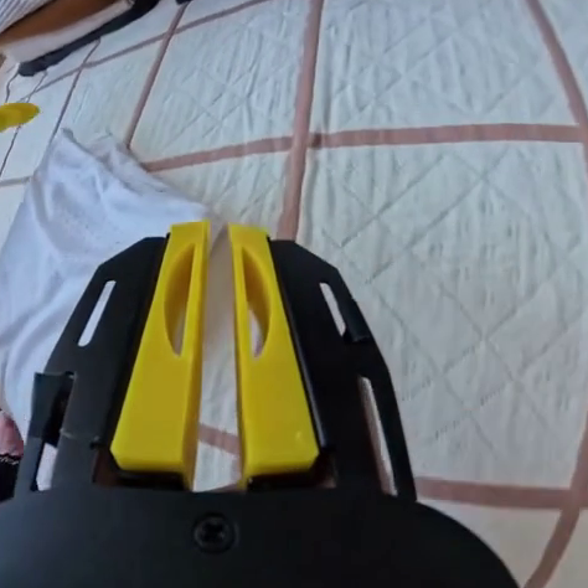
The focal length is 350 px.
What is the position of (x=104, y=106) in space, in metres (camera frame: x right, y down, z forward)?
(-0.224, -0.234, 0.346)

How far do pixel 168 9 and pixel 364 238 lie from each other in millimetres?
434

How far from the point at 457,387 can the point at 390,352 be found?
41mm

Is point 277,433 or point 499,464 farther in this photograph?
point 499,464

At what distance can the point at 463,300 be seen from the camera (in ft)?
0.587

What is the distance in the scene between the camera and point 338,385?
76mm

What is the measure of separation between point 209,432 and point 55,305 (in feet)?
0.681

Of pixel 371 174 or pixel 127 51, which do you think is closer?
pixel 371 174

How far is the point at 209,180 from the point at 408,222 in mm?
148

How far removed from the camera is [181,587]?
39mm

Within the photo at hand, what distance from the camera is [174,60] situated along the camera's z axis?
1.026 feet

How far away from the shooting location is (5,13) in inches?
11.97

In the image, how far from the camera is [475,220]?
0.183 m

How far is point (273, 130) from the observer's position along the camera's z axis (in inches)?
9.47

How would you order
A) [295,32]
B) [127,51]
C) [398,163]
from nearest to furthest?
[398,163]
[295,32]
[127,51]

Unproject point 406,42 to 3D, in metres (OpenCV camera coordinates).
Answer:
(0.093, -0.182, 0.217)

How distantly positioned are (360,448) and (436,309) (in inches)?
5.29

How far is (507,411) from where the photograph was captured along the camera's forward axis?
160mm

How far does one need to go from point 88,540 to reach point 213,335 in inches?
7.28

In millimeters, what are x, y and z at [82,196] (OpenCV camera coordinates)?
(-211, -99, 298)

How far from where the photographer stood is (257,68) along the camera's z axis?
260 mm

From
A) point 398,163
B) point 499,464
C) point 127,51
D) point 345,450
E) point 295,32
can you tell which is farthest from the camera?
point 127,51

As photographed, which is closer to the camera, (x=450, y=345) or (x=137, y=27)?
(x=450, y=345)
